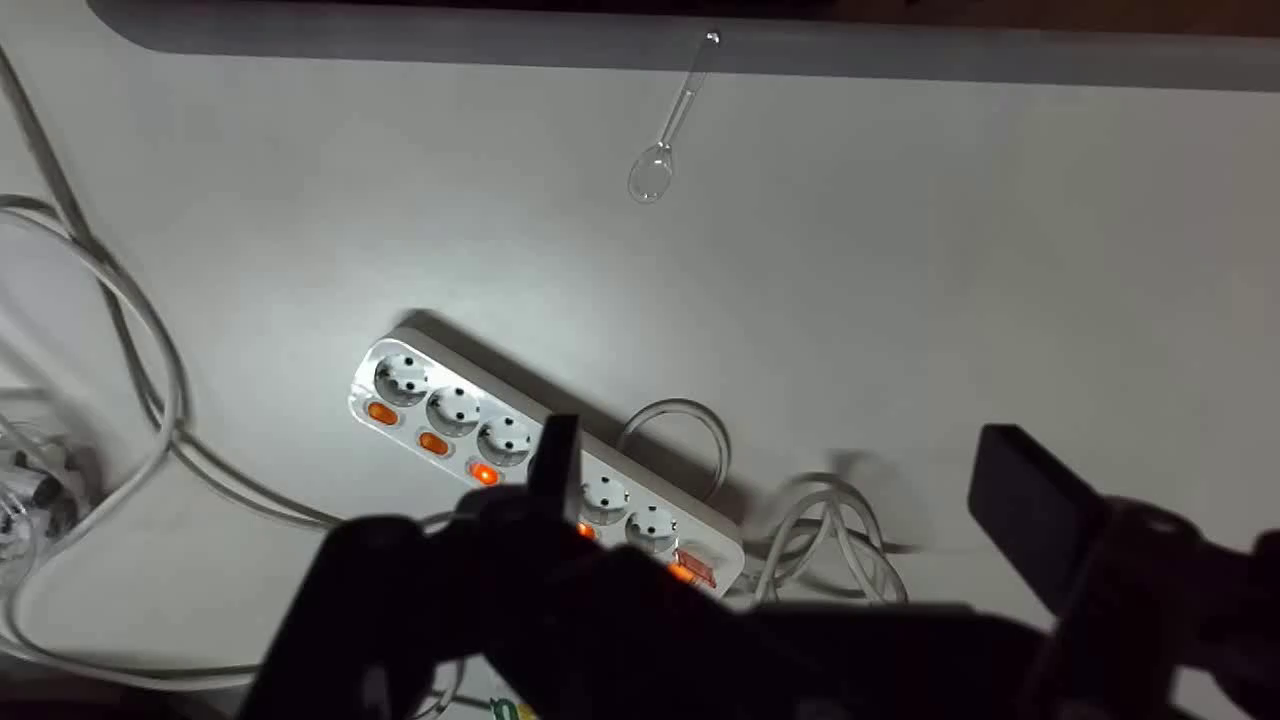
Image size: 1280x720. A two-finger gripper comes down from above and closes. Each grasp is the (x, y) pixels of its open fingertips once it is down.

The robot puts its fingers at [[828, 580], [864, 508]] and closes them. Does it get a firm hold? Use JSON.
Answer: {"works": true}

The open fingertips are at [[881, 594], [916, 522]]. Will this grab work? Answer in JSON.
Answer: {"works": false, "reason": "off_balance"}

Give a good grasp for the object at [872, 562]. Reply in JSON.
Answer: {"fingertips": [[827, 554], [857, 504]]}

